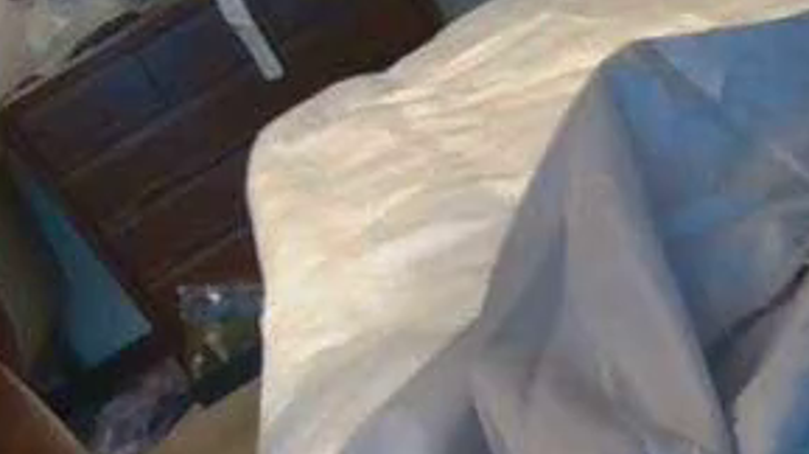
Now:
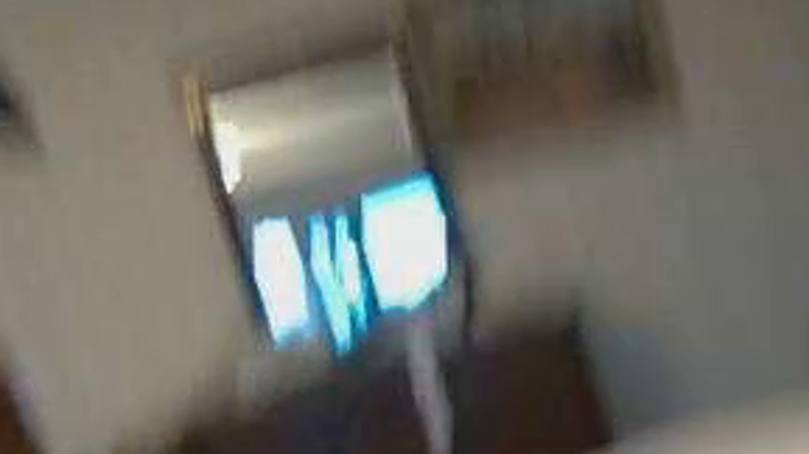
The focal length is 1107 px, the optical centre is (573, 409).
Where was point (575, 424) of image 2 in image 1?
[400, 11]
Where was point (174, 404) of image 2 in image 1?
out of view
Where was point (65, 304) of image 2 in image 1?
out of view
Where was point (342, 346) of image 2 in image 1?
out of view
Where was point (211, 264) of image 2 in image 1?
out of view
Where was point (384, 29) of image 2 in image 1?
out of view
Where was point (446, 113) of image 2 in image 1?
out of view
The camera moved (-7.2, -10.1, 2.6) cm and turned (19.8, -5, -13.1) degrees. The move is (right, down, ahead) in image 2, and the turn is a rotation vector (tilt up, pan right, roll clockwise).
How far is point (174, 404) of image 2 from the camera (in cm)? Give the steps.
In image 1: out of view, so can't triangulate
Depth by eye ≈ 353.5 cm
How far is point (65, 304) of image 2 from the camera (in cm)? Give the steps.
In image 1: out of view, so can't triangulate
Depth by eye ≈ 346.9 cm
